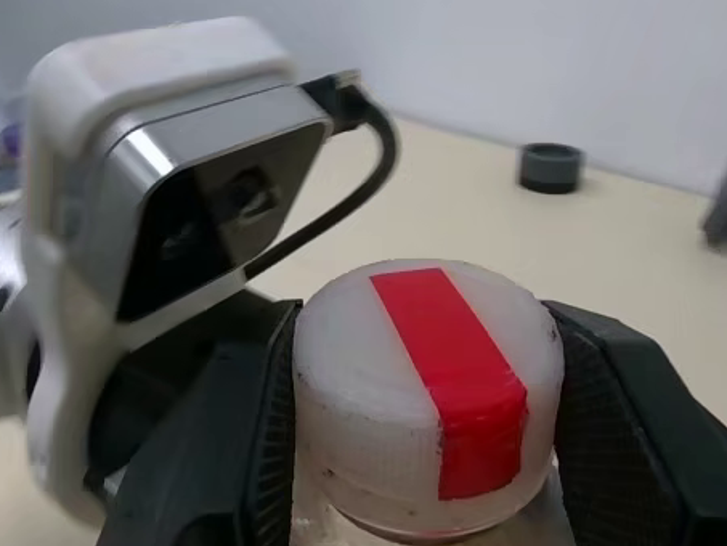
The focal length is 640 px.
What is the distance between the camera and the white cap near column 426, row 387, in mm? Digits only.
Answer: 79
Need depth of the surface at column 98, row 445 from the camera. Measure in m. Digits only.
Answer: 0.145
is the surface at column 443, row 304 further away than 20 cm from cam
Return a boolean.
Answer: False
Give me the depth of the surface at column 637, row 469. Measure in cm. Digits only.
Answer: 6.6
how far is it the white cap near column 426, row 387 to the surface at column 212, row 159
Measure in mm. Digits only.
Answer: 51
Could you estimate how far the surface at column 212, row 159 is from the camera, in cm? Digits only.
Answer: 10.2
